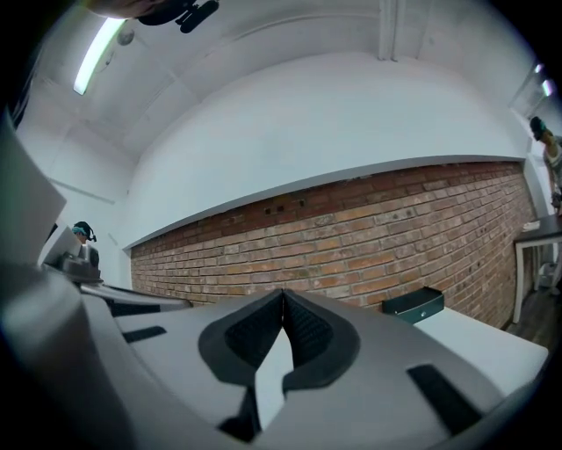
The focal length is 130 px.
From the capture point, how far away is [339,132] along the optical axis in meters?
0.574

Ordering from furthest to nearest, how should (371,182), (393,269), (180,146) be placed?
(180,146)
(371,182)
(393,269)

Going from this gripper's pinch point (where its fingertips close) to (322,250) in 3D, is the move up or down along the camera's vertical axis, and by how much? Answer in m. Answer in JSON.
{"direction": "down", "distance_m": 0.071}

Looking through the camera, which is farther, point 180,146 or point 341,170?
point 180,146

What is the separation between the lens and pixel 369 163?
50.0 centimetres

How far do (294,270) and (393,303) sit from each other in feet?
1.650

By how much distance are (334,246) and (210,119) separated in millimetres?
1500

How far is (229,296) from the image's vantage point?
70.7 centimetres

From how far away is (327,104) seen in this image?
639mm

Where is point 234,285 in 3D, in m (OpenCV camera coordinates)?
(-0.292, 0.357, 0.714)

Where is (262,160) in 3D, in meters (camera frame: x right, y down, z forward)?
(-0.115, -0.341, 0.662)

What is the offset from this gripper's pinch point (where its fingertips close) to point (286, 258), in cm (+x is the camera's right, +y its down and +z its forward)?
(2.2, 12.2, 55.5)

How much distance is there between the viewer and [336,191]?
66.1cm

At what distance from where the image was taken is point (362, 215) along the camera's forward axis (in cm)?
60.1

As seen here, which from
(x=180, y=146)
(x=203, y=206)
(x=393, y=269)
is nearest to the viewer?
(x=393, y=269)

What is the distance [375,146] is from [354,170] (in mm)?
175

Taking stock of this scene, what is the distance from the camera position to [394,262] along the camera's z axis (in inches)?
20.09

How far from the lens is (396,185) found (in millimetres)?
571

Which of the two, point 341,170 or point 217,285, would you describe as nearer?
point 341,170

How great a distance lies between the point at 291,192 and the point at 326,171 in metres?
0.240

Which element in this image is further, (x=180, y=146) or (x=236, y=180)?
(x=180, y=146)

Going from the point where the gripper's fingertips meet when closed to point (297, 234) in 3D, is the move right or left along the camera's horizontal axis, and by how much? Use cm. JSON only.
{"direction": "right", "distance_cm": 7.6}

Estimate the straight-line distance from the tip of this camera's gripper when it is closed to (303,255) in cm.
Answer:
55.6

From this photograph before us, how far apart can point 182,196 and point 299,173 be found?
844 millimetres

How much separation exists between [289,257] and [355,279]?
0.336 metres

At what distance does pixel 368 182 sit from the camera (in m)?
0.620

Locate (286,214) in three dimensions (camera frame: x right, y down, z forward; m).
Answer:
(0.016, -0.051, 0.711)
